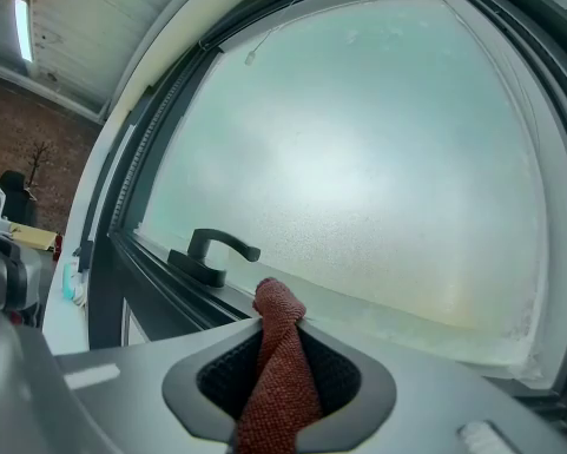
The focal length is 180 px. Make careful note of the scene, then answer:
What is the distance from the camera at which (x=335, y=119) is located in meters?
0.21

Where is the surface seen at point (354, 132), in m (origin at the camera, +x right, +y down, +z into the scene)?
(0.084, -0.114, 0.193)

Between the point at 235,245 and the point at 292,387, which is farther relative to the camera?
the point at 235,245

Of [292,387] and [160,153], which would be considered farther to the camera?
[160,153]

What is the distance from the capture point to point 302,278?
0.18 meters

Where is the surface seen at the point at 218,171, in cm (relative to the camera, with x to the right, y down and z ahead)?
(-11.5, -9.9, 30.3)

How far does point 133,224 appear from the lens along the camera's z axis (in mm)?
447

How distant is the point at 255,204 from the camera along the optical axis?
0.782 feet

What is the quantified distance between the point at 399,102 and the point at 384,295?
8.85 inches

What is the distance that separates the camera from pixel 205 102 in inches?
17.64

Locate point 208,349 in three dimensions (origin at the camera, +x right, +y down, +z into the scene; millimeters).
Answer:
(-30, 49, 60)

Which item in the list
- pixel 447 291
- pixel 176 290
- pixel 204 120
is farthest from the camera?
pixel 204 120

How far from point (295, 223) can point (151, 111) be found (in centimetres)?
63.9

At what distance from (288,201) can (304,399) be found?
0.616 ft

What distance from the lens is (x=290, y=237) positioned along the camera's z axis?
0.20 meters

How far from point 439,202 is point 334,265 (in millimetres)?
118

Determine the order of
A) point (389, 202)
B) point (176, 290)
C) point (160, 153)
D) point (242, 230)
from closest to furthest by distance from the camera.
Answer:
point (389, 202) < point (176, 290) < point (242, 230) < point (160, 153)

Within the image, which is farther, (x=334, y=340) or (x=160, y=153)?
(x=160, y=153)

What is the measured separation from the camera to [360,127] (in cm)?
19.1

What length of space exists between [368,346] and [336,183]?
0.529 ft

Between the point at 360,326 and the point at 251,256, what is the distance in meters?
0.12

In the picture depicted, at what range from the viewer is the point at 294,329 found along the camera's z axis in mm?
87

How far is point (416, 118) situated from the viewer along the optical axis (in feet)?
0.52
